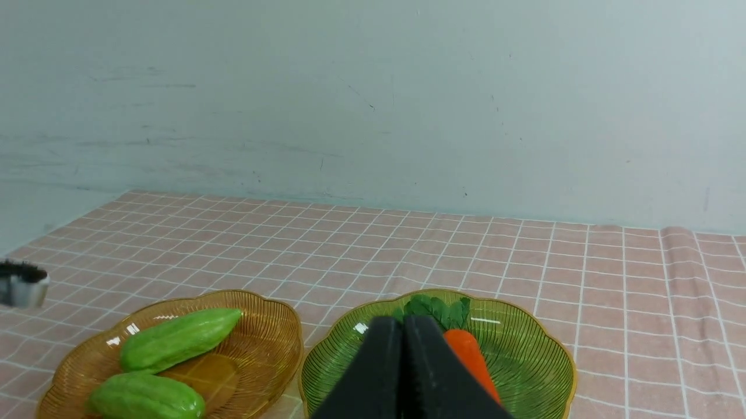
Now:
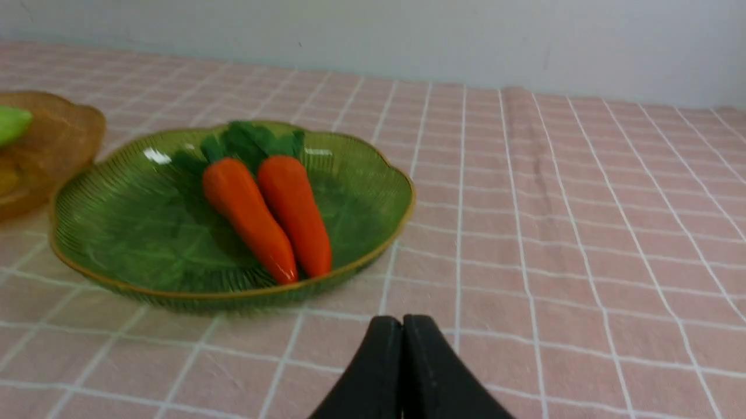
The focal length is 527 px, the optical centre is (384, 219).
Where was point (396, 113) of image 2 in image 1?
[557, 264]
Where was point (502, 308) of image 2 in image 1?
out of view
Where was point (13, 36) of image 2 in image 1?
[245, 197]
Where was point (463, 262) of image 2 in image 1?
out of view
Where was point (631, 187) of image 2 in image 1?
out of view
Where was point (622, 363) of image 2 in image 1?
out of view
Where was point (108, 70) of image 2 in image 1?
[317, 227]
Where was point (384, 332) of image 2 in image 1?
on the gripper
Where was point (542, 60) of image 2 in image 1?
[704, 204]
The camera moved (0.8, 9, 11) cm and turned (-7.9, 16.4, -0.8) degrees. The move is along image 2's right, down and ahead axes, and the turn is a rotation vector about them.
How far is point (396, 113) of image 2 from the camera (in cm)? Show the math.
Same point in image 1: (557, 264)
Lens distortion: small
Corrected for the turn = (557, 264) rotated by (7.9, -16.4, 0.8) degrees = (400, 192)
Shift in y = 192 − 113 = 79 px
Pixels from centre = 192 − 219 = -27 px
Depth = (focal length × move down − pixels from centre × move ahead) ÷ shift = (527 × 9 − (-27) × 11) ÷ 79 = (4743 − (-297)) ÷ 79 = 5040 ÷ 79 = 63.8 cm
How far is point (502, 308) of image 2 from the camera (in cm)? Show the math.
Same point in image 1: out of view, so can't triangulate
Depth by eye ≈ 35.1 cm
